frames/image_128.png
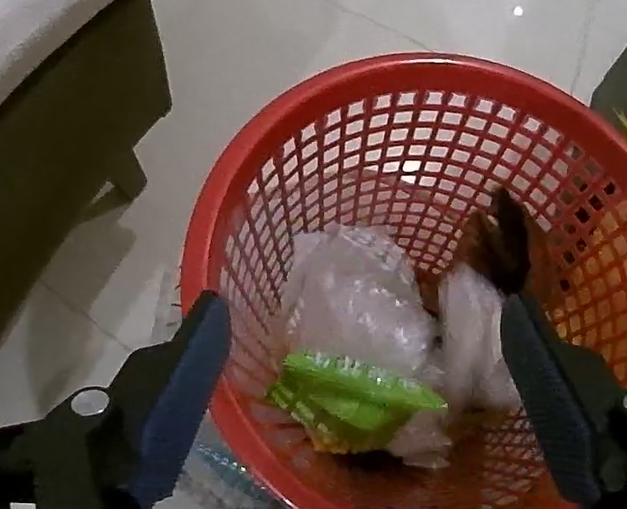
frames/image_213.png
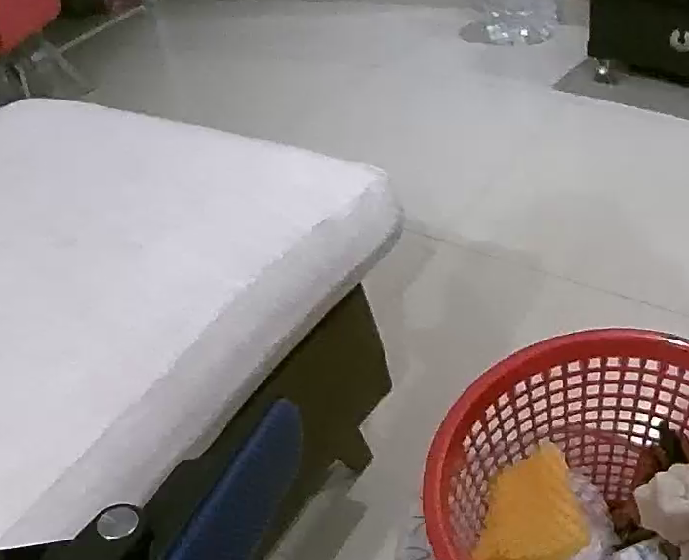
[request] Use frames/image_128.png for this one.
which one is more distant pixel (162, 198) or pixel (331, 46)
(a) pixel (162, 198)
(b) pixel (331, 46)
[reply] (b)
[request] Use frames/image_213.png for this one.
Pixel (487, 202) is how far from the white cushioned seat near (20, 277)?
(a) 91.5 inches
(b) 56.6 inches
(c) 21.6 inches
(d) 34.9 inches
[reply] (d)
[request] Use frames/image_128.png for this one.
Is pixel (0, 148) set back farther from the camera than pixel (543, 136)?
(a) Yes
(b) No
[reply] (a)
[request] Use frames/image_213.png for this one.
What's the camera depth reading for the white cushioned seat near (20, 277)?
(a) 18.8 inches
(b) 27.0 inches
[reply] (a)
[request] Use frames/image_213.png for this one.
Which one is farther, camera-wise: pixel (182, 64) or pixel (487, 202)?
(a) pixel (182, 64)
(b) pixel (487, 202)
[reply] (a)
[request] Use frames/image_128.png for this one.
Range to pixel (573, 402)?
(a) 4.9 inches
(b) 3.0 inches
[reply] (b)
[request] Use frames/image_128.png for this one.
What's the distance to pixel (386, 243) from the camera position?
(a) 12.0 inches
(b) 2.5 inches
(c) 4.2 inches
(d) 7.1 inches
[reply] (a)
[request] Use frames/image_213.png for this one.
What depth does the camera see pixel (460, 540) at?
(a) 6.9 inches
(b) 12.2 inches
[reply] (b)
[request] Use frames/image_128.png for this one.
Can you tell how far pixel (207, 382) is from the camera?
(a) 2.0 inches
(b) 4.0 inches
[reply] (b)
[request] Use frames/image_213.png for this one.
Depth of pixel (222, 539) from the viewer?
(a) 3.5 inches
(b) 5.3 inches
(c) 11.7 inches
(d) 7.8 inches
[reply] (a)
